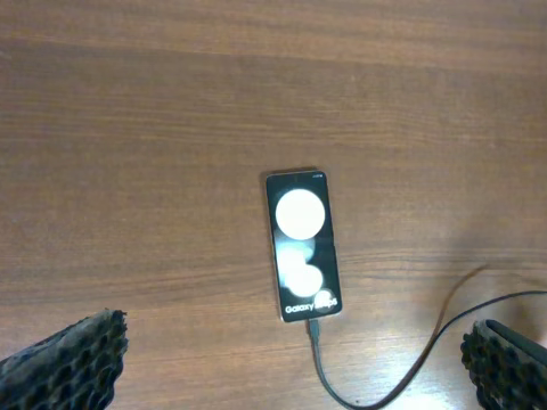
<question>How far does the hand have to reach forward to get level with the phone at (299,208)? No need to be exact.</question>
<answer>30 cm.</answer>
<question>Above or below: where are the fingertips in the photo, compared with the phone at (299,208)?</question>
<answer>Below.</answer>
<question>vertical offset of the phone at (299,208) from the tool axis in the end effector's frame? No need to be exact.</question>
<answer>12 cm down.</answer>
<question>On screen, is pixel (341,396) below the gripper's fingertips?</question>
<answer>Yes.</answer>
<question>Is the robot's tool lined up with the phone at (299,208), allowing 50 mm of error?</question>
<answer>No.</answer>
